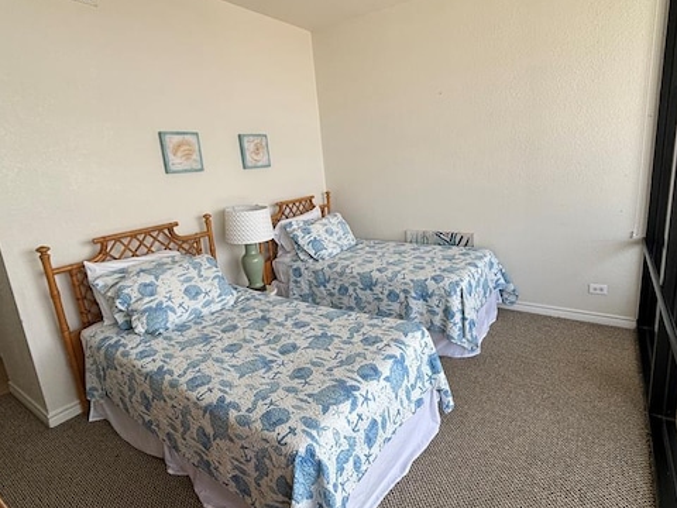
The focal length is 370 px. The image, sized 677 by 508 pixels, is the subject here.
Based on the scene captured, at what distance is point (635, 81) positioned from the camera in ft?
7.73

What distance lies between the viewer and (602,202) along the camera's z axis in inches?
104

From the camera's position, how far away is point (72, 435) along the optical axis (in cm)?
234

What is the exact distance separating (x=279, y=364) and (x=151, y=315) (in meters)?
0.88

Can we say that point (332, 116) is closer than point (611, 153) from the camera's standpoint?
No

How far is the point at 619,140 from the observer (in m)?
2.49

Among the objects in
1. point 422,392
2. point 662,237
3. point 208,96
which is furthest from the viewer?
point 208,96

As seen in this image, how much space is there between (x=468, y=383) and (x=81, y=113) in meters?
2.92

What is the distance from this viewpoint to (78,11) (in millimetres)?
2310

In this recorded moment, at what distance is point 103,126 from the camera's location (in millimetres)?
2462

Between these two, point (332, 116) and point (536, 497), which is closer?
point (536, 497)

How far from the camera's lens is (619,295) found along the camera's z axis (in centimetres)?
273

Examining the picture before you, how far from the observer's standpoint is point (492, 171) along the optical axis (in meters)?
3.06

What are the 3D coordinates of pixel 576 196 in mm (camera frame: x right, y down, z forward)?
(1856, -446, 2726)

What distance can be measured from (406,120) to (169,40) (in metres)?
1.97

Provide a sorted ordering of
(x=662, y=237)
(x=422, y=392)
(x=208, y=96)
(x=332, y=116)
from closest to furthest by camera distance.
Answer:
(x=422, y=392), (x=662, y=237), (x=208, y=96), (x=332, y=116)

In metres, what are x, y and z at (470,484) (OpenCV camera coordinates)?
(0.61, 1.05, 1.69)

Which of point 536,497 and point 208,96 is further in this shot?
point 208,96

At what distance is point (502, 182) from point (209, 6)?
2.71 m

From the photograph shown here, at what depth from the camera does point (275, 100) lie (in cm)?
349

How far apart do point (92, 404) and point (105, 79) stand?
6.51 feet

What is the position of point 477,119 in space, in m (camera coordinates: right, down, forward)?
(1.19, -1.15, 3.03)

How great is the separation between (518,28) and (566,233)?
1.64 m
